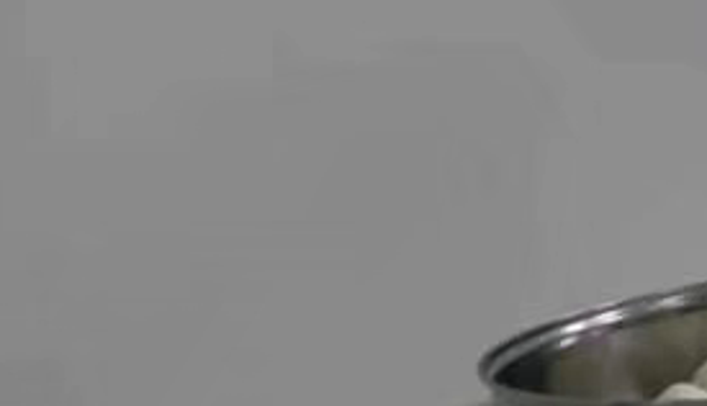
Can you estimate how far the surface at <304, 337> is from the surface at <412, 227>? 0.132 m.
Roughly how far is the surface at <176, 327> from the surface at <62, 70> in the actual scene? 0.240 m.
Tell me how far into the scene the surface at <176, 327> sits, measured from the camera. 0.716 m.
